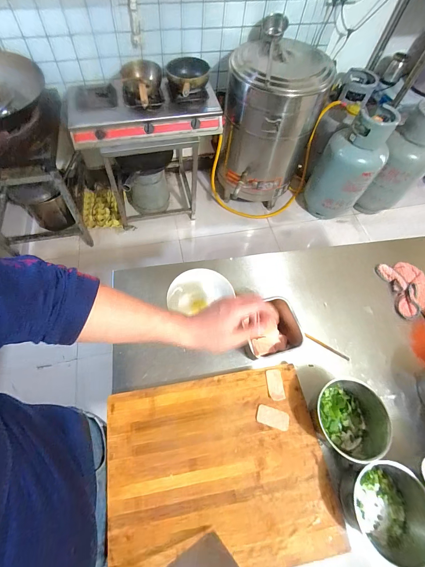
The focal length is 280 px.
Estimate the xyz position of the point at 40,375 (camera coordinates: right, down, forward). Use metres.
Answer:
(-0.863, 0.447, 1.421)

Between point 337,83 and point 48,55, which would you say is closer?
point 48,55

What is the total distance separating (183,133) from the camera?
1.276 m

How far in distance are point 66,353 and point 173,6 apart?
5.693 feet

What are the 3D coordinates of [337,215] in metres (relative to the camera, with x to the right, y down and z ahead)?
(0.833, -0.476, 1.902)

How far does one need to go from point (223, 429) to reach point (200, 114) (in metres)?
1.279

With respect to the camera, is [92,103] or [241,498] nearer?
[241,498]

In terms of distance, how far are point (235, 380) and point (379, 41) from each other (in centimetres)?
193.0

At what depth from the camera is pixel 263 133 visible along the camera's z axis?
4.407 ft

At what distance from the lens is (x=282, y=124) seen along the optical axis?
128.7 centimetres

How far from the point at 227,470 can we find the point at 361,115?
5.205 feet

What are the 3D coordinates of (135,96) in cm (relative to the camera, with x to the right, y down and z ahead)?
(-36.2, -87.8, 120.6)

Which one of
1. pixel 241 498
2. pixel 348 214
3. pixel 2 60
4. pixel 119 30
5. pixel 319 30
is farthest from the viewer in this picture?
pixel 348 214

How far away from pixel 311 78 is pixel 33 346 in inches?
70.74

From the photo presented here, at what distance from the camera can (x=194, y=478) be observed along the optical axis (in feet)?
1.836

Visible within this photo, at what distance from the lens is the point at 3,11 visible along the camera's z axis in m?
0.987

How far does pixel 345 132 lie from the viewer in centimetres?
147.7

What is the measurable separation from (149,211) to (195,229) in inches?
12.93

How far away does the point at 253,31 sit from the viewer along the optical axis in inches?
51.56

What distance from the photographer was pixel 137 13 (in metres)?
1.124

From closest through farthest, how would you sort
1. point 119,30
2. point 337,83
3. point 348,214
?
1. point 119,30
2. point 337,83
3. point 348,214

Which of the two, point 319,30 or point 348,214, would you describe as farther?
point 348,214

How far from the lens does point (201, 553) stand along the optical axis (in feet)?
1.593
